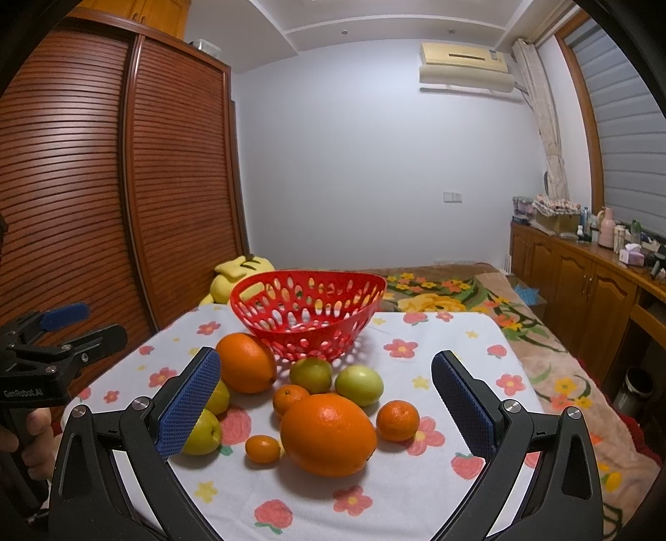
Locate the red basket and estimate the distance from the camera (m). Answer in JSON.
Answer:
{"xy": [308, 316], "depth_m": 0.488}

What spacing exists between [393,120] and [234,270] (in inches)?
68.91

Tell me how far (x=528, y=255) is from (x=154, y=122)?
245.8 centimetres

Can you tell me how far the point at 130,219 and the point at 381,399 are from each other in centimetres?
93.2

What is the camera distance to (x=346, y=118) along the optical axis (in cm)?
189.3

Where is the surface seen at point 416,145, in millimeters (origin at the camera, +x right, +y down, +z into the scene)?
(754, -1079, 1842)

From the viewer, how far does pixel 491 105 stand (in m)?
1.517

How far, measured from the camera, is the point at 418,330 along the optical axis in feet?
1.386

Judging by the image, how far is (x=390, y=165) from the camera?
195.1 cm

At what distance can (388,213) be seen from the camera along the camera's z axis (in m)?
2.094

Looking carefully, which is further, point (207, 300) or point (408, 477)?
point (207, 300)

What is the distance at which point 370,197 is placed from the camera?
2.085m

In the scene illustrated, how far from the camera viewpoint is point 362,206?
2128 millimetres

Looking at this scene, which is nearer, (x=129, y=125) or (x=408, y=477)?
(x=408, y=477)

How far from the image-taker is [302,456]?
17.1cm

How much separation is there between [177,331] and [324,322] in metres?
0.313

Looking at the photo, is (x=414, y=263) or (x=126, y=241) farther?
(x=414, y=263)

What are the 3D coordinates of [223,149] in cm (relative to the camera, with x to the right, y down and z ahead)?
(-56.3, -69.6, 120.9)
